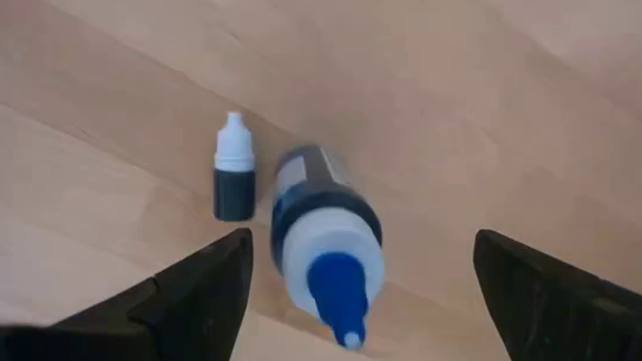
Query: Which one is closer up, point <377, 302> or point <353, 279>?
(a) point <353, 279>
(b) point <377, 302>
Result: a
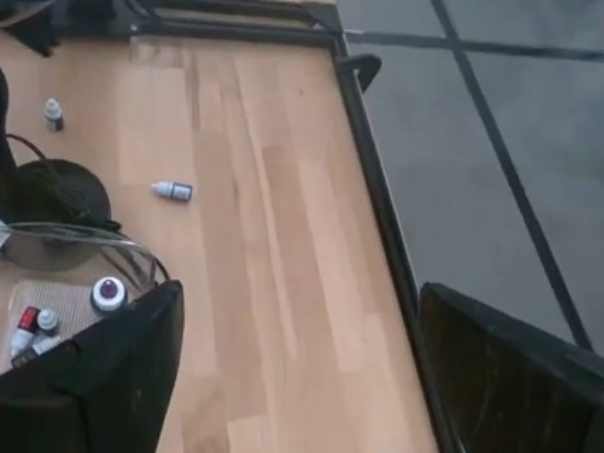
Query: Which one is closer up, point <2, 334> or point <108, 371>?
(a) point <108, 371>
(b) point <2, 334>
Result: a
